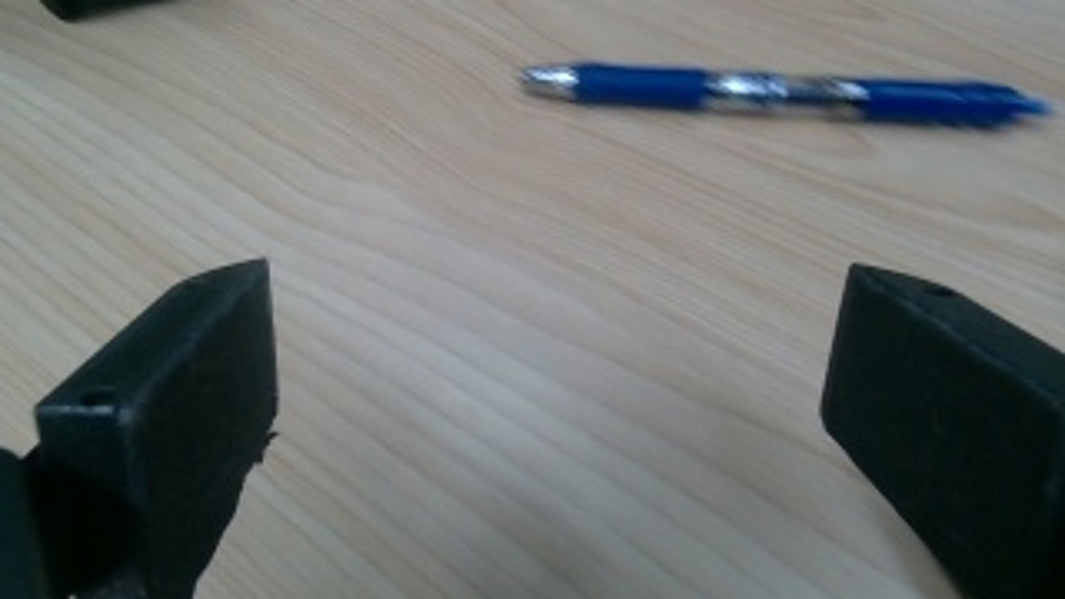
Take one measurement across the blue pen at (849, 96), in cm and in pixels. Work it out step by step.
True size ≈ 14.7 cm
Edge pixels: (524, 76), (1045, 109)
Apparent size = √((1045 - 524)² + (109 - 76)²) = 522 px
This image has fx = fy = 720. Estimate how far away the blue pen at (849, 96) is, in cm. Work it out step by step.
Depth = focal length × true size / apparent size = 720 × 14.7 / 522 = 20.3 cm
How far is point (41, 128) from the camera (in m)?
0.218
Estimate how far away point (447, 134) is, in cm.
21.1
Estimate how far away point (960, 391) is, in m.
0.077
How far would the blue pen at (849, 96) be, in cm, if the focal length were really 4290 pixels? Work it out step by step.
Depth = focal length × true size / apparent size = 4290 × 14.7 / 522 = 120.8 cm
